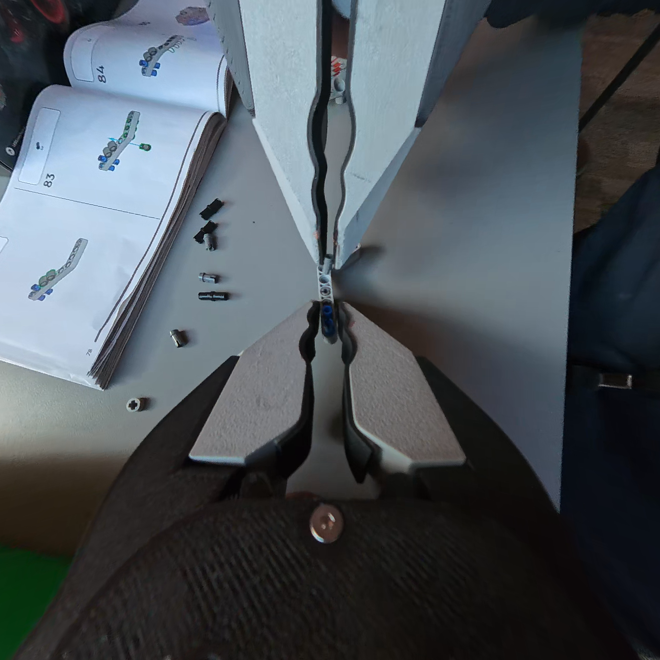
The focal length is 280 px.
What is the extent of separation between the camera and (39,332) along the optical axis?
0.518ft

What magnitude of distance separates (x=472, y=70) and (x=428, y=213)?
128 millimetres

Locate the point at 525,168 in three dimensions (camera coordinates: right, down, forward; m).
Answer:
(0.126, -0.104, 0.178)

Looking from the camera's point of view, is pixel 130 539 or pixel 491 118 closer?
pixel 130 539

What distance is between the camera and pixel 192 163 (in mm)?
179

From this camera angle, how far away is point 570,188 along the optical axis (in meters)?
0.173

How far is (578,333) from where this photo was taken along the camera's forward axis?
178mm

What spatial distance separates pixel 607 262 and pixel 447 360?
13.2 cm

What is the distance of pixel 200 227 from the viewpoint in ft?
0.569

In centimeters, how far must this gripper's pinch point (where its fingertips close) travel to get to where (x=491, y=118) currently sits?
17.5

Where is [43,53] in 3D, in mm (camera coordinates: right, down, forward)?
(-202, -195, 195)

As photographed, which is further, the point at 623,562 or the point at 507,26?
the point at 507,26

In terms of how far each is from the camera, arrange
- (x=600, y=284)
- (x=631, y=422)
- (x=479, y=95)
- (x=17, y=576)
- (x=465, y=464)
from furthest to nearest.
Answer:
(x=479, y=95) > (x=600, y=284) > (x=631, y=422) > (x=17, y=576) > (x=465, y=464)

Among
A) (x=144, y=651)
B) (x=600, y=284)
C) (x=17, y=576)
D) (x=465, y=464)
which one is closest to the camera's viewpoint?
(x=144, y=651)

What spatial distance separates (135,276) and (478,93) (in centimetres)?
26.1

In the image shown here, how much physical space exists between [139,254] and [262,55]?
0.423 feet

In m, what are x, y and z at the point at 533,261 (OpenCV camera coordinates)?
(0.119, -0.040, 0.162)

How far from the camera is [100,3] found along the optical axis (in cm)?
22.8

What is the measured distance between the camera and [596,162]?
107.7 cm

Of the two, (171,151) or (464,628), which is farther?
(171,151)

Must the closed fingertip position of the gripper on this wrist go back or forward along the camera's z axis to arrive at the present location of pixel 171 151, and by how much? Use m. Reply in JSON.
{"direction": "forward", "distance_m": 0.028}

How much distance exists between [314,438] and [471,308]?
112 mm

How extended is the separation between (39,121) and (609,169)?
1622 mm

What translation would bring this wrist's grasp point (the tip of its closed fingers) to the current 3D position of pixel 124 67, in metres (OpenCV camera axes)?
(-0.146, -0.173, 0.046)

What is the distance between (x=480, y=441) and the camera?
0.068m

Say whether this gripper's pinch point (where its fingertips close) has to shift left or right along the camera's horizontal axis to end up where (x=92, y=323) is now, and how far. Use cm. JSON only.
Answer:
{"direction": "left", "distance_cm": 13.2}

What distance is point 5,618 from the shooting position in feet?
0.297
